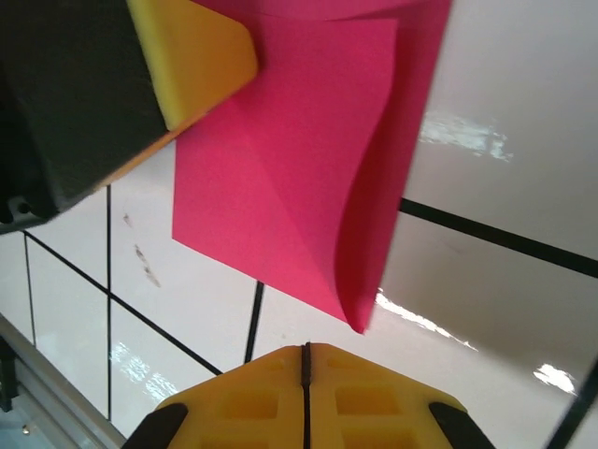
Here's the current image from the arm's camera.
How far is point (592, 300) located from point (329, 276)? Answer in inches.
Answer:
2.7 in.
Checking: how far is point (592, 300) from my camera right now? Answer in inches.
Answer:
3.4 in.
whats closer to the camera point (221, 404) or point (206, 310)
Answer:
Point (221, 404).
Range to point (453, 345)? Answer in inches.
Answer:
4.1 in.
